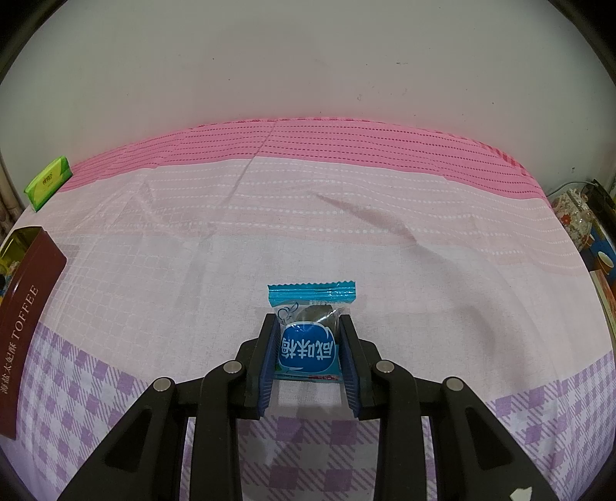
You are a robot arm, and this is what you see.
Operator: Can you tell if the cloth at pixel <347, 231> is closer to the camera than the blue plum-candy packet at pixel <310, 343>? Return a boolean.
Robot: False
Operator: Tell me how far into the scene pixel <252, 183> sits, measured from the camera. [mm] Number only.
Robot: 220
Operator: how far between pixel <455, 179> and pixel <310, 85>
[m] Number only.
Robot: 0.266
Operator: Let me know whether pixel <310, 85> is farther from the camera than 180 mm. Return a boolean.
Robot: True
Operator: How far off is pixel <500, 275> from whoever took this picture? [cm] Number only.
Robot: 14.9
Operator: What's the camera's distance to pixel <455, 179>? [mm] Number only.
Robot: 241
